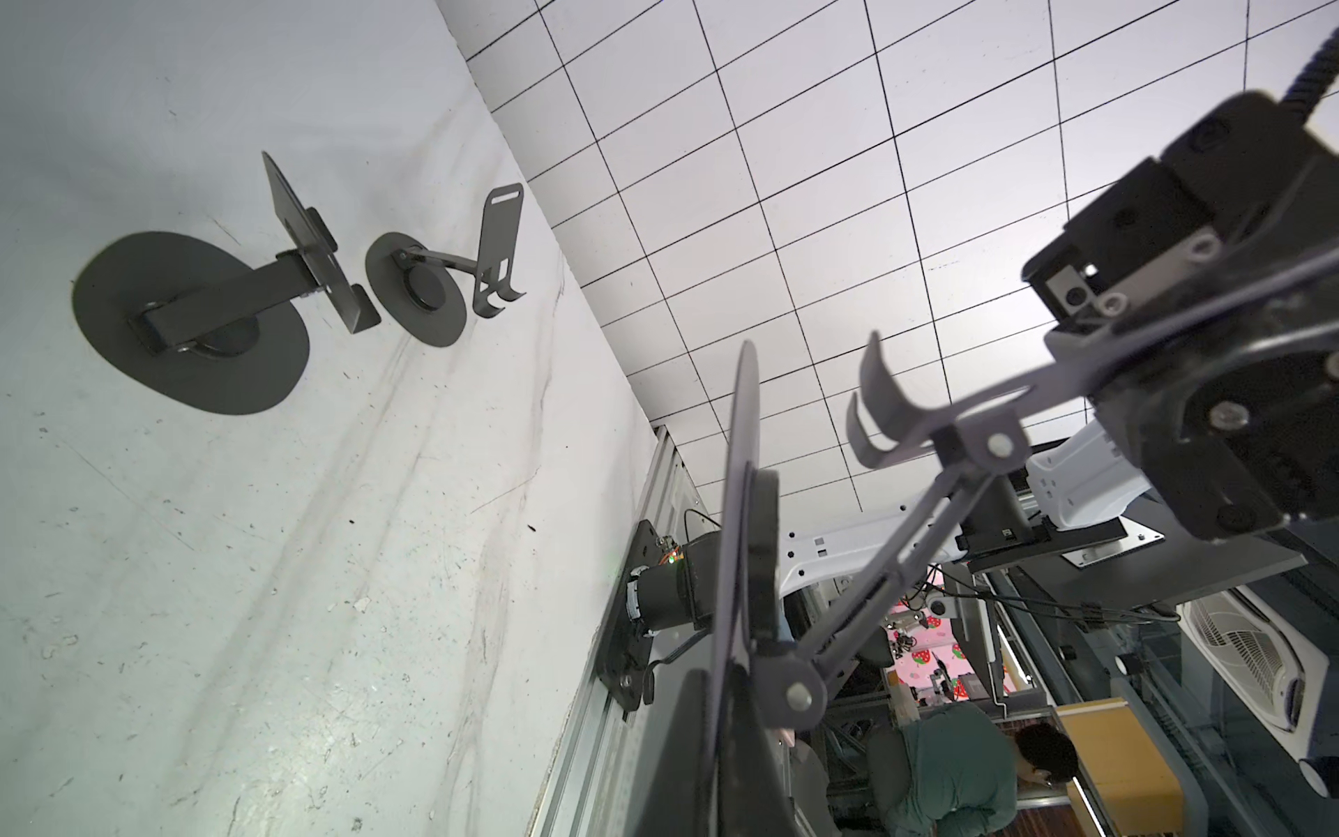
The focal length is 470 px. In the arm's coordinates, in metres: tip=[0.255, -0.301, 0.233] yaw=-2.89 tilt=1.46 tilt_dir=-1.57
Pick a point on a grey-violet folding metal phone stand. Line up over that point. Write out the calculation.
Grey-violet folding metal phone stand: pixel (192, 321)
Where the gripper would land: (693, 686)
Offset right in the picture ≈ -0.084 m
Offset up in the picture ≈ 0.148 m
Picture right, in the arm's axes = (cos(yaw), sin(yaw)) = (cos(-2.89), sin(-2.89)) = (-0.969, -0.249)
Picture up, in the arm's axes = (-sin(yaw), cos(yaw)) = (0.249, -0.969)
Move = offset right * picture right + offset up * picture up = -0.084 * (-0.969, -0.249) + 0.148 * (0.249, -0.969) = (0.118, -0.122) m
New position = tip + move = (0.255, -0.301) + (0.118, -0.122) = (0.373, -0.423) m
Length of the move = sqrt(0.118^2 + (-0.122)^2) = 0.170 m
Lined up already (within 0.02 m)? 0.170 >= 0.02, so no
